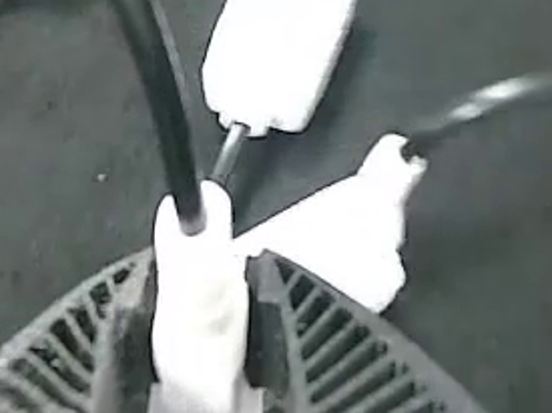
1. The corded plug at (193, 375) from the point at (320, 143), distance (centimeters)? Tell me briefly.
Approximately 13.5 cm.
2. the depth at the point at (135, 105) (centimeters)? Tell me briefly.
It's 25.5 cm away.
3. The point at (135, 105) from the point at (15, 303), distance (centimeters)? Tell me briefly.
Looks like 6.4 cm.
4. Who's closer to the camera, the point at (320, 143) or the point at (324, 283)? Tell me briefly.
Going with the point at (324, 283).
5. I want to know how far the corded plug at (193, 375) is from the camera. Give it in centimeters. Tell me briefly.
About 12.2 cm.
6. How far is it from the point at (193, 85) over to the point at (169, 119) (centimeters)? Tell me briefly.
15.1 cm or so.
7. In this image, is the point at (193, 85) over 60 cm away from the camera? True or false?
false
